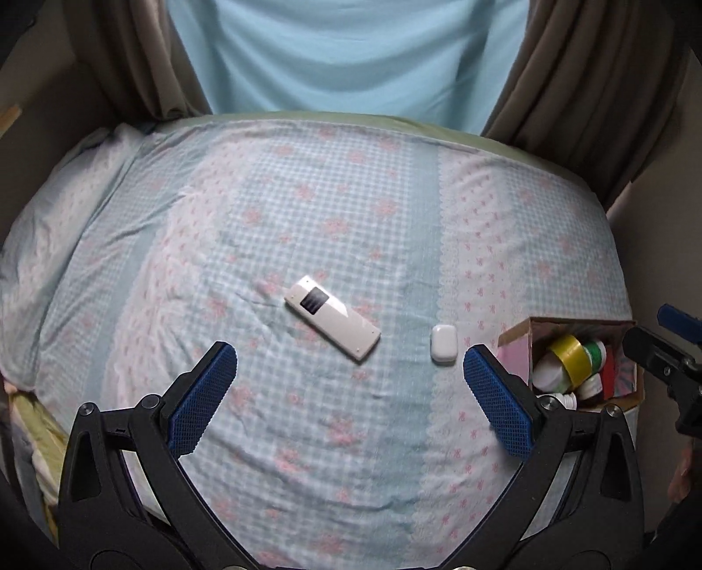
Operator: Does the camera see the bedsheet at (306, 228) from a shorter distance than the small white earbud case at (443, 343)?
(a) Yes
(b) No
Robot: b
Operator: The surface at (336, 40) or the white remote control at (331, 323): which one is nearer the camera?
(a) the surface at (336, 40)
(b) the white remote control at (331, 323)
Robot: b
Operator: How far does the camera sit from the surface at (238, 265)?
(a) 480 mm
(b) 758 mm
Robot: a
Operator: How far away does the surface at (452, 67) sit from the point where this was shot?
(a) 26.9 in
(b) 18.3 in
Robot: a
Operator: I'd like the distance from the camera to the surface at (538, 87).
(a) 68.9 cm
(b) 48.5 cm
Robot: b
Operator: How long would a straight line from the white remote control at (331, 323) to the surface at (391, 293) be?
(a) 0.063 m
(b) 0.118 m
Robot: b
